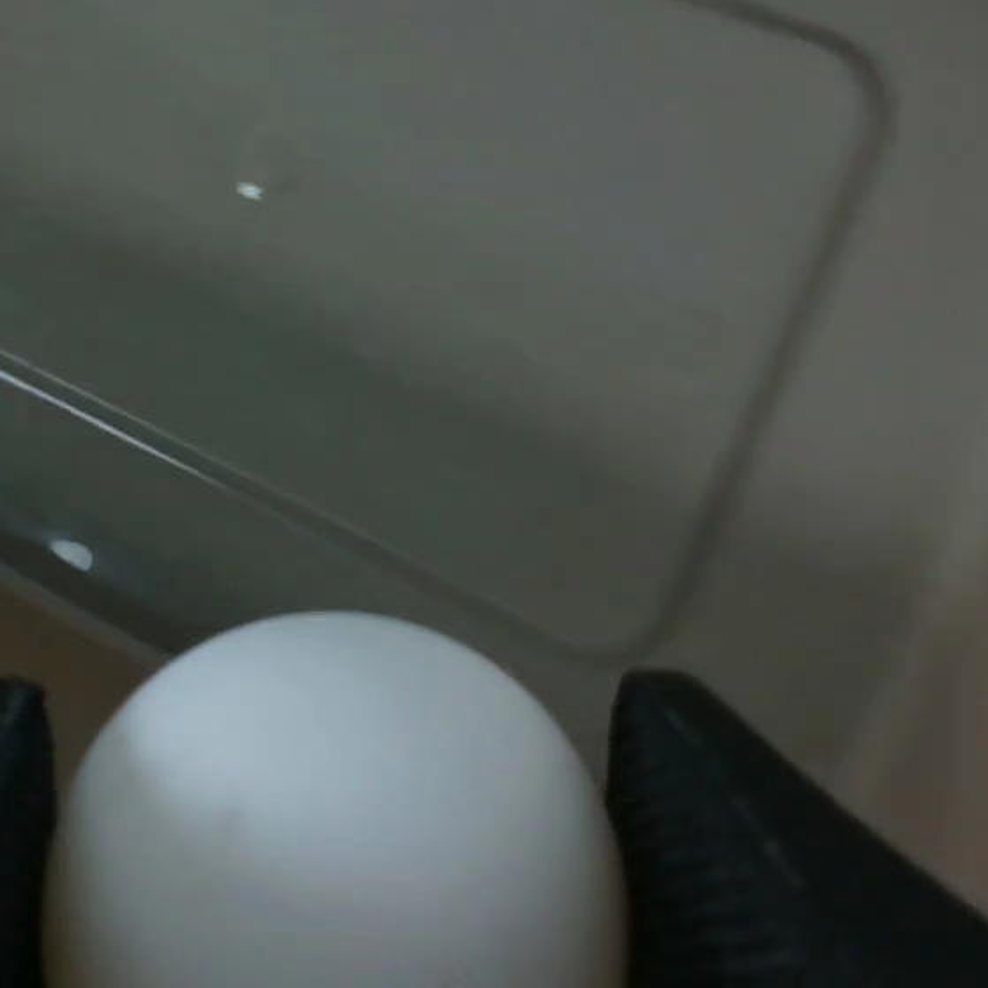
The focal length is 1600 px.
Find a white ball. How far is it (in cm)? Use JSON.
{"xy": [331, 817], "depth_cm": 9.4}
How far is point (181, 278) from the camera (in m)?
0.27
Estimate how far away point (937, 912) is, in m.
0.08
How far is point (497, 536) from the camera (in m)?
0.24
